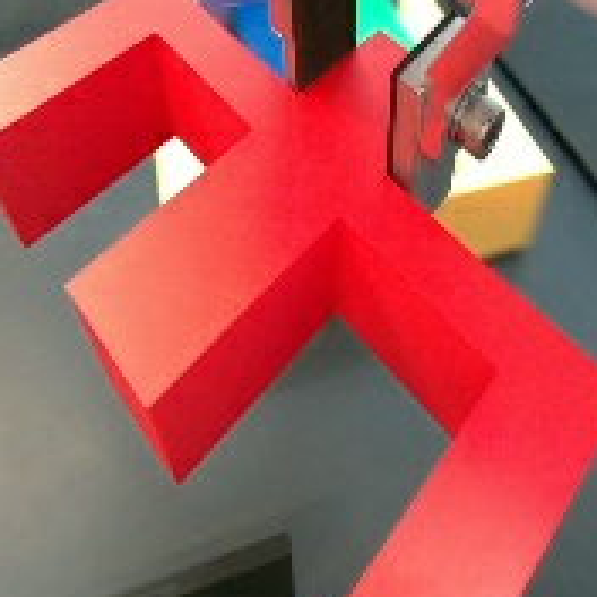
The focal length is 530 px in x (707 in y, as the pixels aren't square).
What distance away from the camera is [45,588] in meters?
0.25

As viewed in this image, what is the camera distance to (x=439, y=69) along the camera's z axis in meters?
0.11

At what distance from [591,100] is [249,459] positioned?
0.33 meters

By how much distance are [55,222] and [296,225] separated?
86mm

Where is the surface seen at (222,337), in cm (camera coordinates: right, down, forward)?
(-1.6, 0.6, 11.4)

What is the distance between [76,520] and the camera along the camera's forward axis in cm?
26.7

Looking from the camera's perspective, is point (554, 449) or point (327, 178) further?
point (327, 178)

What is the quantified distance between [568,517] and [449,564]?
0.21 m

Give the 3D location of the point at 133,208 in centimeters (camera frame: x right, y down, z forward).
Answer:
(-11.5, -4.8, 37.9)

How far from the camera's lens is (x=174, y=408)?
113 millimetres

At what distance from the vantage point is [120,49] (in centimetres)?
15.7

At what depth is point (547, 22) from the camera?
1.436 ft

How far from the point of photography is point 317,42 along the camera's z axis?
0.466 ft

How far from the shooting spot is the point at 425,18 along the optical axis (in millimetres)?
409

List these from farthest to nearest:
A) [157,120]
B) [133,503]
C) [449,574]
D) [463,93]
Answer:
[133,503] > [157,120] > [463,93] > [449,574]

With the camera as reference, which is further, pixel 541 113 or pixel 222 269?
pixel 541 113

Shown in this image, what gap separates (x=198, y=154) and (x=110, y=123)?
2.7cm

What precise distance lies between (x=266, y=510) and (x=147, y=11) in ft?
0.59

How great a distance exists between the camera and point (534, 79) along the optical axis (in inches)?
17.20

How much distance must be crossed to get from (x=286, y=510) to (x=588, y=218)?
270 mm

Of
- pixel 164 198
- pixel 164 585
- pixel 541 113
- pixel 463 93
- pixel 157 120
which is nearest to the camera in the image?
pixel 463 93

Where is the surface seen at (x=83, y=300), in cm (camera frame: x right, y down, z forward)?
(-4.6, 0.0, 11.7)

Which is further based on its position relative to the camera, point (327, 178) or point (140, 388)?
point (327, 178)
